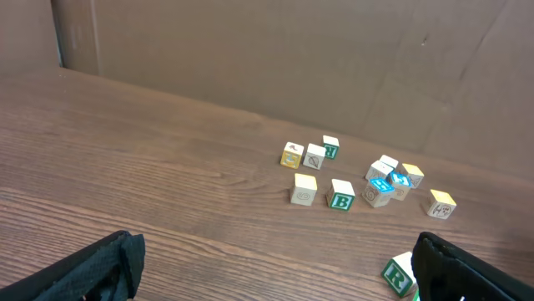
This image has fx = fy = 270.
Determine the physical width of the blue-edged cube near x=377, y=193. I need it in centimeters.

4.2

What's the camera depth reading for the blue-edged cube near x=377, y=193 (centimeters)?

40.7

